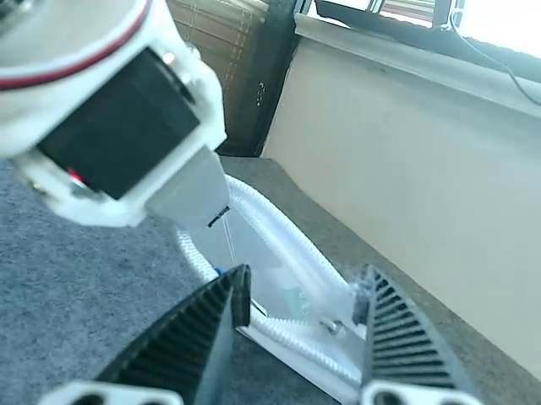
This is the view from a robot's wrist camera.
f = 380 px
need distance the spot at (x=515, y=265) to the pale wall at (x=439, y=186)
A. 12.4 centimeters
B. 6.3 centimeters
A

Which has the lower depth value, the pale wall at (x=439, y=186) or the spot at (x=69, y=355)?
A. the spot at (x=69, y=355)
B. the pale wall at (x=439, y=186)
A

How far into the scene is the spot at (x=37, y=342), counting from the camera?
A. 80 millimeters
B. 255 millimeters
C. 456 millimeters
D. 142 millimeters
B

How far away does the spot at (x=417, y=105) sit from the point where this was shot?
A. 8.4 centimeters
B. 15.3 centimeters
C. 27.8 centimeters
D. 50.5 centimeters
D

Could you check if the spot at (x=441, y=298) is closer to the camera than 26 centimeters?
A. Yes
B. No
B

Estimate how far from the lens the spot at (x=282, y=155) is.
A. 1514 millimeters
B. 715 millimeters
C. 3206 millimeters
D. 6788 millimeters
B

